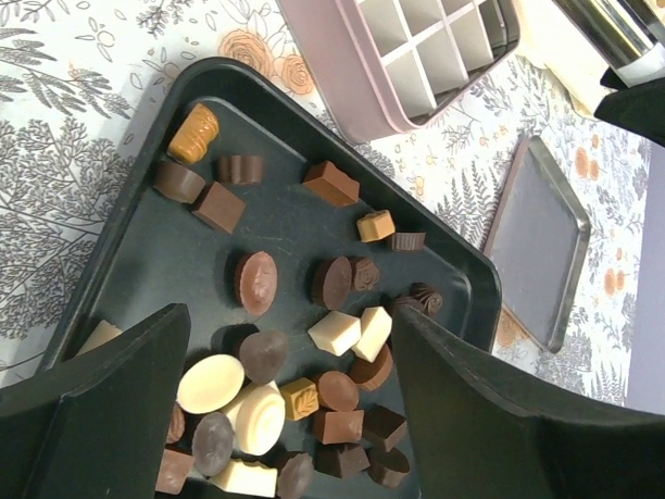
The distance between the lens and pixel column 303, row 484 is 0.291 m.
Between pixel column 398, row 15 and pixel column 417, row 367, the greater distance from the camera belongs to pixel column 398, row 15.
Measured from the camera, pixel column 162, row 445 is 0.119 m away.
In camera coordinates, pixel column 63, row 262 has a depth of 0.217 m.
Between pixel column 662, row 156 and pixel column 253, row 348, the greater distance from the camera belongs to pixel column 662, row 156.
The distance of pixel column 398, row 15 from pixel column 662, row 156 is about 0.737 m.
